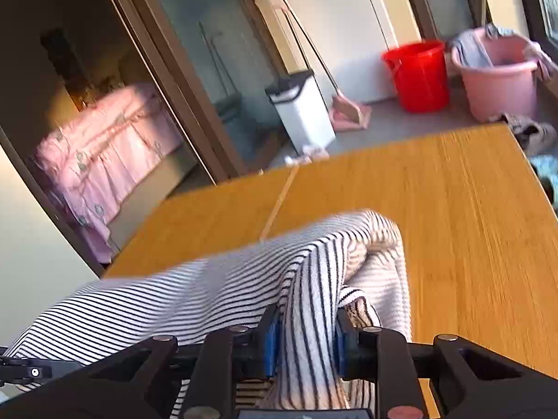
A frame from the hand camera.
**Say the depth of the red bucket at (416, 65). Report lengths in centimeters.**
about 146.5cm

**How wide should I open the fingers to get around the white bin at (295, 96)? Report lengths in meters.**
about 0.231m

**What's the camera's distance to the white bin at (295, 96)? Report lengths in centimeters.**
about 152.3cm

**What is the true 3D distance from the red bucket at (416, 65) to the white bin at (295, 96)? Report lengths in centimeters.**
about 60.6cm

